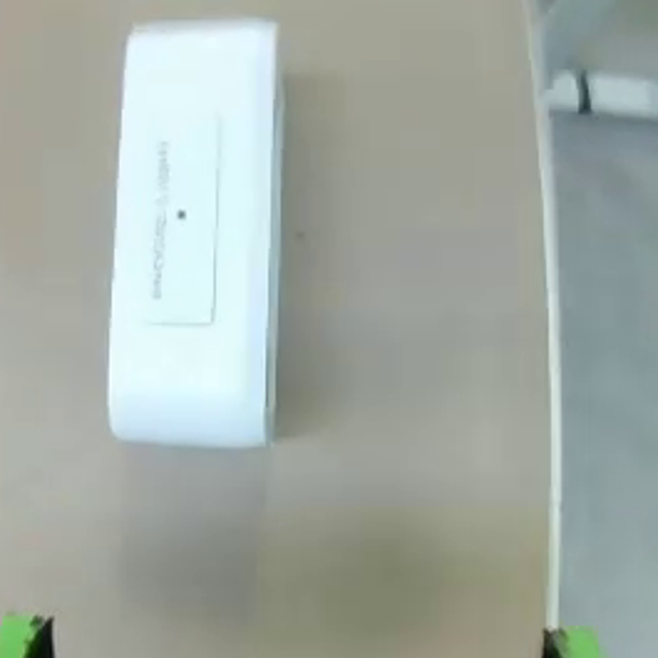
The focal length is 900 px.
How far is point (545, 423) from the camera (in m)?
0.327
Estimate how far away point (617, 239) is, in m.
1.198
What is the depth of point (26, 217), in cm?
34.0
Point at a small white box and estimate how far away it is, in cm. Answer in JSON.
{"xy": [194, 304], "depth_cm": 26.3}
